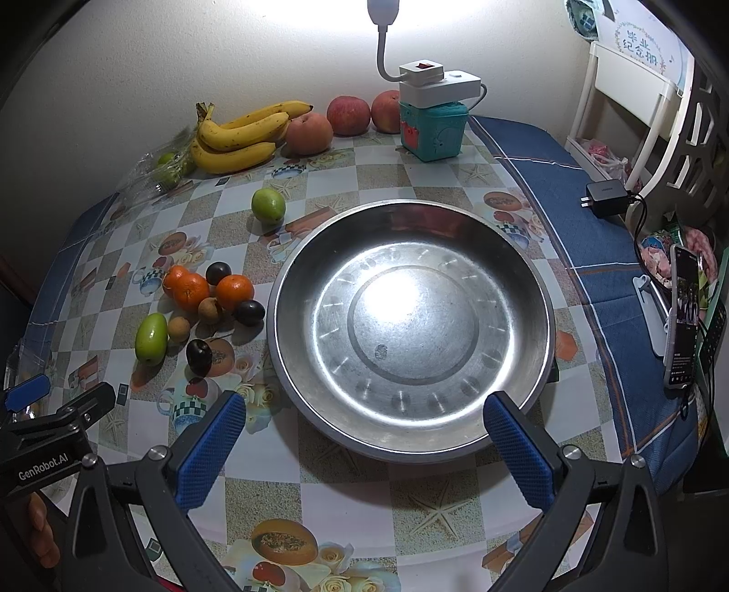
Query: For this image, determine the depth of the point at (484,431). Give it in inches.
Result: 6.6 in.
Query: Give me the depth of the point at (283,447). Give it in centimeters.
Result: 19.5 cm.
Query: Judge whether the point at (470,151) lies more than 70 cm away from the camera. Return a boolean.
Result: False
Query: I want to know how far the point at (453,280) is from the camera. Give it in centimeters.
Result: 25.5 cm.
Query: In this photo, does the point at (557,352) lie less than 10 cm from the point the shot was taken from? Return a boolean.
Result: False
